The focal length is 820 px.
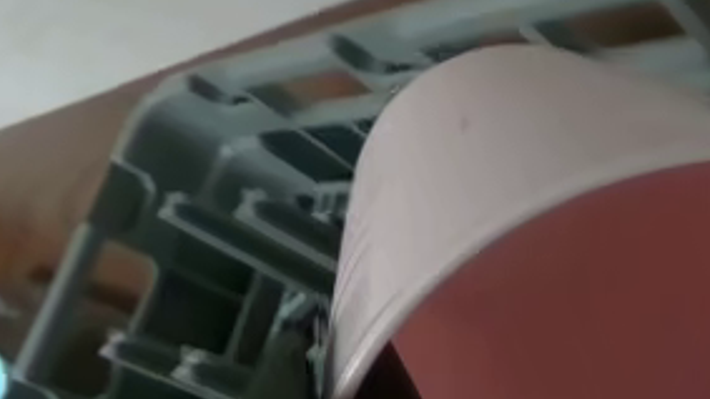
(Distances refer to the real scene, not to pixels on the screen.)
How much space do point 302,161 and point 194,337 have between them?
0.09 metres

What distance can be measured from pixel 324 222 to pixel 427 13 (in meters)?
0.15

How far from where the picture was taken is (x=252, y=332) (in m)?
0.37

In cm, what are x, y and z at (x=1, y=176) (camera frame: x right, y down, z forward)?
(-36.7, -2.3, 82.7)

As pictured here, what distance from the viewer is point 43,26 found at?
2.041 ft

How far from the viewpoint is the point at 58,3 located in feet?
1.91

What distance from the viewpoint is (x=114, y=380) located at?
0.34 m

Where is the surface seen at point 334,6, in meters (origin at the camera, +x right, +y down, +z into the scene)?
(-0.012, -0.115, 0.476)

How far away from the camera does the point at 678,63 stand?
0.678 ft

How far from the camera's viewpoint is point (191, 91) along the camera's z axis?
0.33 metres

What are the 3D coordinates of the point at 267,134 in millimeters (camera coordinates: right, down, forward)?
(-38, -28, 347)

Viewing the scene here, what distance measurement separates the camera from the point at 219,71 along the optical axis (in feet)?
1.04

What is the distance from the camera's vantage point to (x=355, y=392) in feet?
0.27

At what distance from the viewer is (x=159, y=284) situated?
357 millimetres
